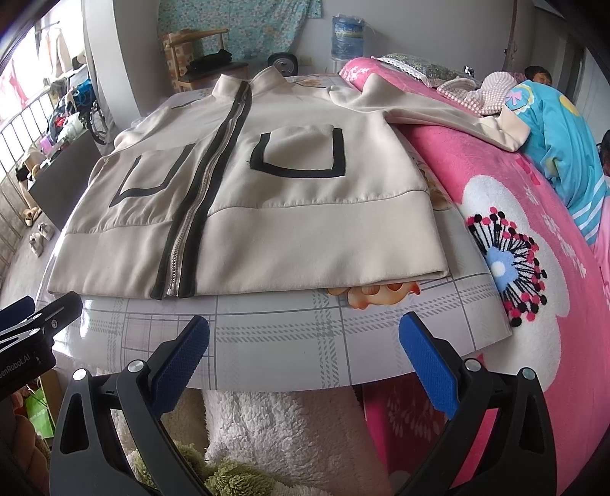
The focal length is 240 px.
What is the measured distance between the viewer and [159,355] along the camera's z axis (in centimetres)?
7.2

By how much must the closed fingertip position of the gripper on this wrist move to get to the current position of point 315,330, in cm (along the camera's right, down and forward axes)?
(0.9, 2.1, 3.9)

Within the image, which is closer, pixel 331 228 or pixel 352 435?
pixel 352 435

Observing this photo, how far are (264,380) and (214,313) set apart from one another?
67 mm

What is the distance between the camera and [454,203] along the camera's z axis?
0.772ft

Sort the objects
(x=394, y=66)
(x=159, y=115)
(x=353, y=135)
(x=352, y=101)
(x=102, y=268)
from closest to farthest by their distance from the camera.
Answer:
(x=102, y=268) → (x=353, y=135) → (x=352, y=101) → (x=159, y=115) → (x=394, y=66)

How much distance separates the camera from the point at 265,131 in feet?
1.097

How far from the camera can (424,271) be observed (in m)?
0.164

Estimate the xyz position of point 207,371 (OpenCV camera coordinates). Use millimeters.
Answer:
(-70, 88, 149)

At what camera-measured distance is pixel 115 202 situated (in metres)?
0.252

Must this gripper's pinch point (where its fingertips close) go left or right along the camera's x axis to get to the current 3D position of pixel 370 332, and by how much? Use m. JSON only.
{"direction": "right", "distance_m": 0.050}

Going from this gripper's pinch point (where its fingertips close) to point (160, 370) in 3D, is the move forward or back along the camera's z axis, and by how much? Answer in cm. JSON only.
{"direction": "back", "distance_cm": 6.5}

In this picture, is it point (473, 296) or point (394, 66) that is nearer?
point (473, 296)

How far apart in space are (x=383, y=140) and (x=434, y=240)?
0.543ft

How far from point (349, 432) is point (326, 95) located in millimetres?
570

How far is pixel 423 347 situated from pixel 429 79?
0.746m

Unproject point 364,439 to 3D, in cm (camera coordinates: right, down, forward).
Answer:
(5.3, 15.9, 14.8)

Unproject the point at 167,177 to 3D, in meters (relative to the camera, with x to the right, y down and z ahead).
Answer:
(-0.185, -0.104, 0.273)

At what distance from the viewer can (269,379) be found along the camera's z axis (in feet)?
0.492

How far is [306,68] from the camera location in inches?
60.86

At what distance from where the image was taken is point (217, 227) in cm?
21.4

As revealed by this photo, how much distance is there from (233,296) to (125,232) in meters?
0.166

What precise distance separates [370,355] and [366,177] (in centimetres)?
18.8

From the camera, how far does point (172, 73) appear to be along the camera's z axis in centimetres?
125.2

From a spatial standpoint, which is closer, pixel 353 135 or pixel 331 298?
pixel 331 298

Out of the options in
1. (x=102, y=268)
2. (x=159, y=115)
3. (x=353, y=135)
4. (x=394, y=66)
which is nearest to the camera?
(x=102, y=268)

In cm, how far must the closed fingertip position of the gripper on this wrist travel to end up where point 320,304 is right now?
5.3
